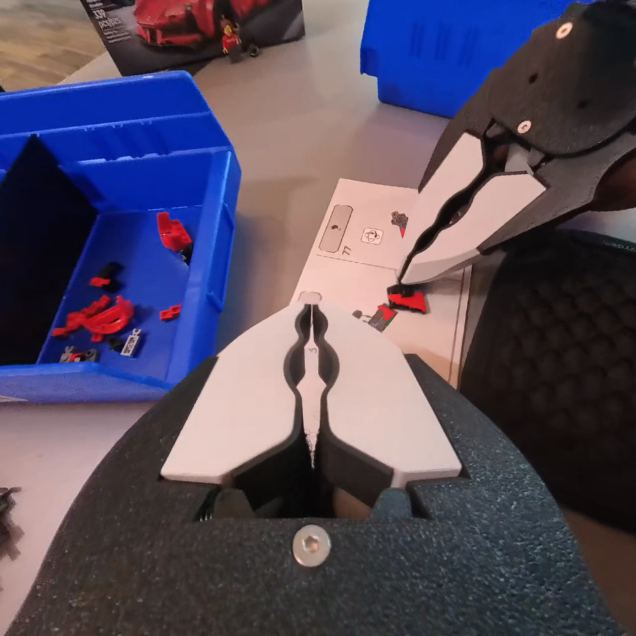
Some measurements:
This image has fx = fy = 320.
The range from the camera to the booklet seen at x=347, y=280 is 25.0 centimeters.
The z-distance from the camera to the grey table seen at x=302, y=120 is 36.0 centimeters.
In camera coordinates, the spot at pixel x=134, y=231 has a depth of 29.4 centimeters.
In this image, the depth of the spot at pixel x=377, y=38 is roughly 30.8 centimeters.
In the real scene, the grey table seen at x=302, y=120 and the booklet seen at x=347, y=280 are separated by 22.3 centimeters, point to point.
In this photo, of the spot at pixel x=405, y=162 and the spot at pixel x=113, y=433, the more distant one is the spot at pixel x=405, y=162.
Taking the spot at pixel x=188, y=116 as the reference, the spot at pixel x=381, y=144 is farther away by 9.1 centimeters.
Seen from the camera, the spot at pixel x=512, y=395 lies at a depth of 18.2 centimeters.
